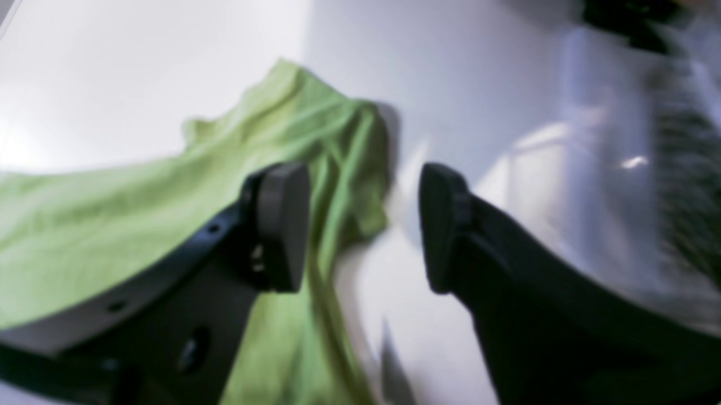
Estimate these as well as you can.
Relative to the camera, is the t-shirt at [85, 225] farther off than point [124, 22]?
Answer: No.
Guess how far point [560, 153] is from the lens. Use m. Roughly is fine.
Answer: 0.21 m.
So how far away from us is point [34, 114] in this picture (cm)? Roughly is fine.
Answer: 37 cm.
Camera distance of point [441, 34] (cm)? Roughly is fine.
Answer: 26 cm.
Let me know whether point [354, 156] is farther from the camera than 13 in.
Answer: No.
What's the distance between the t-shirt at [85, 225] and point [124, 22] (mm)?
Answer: 253 mm.
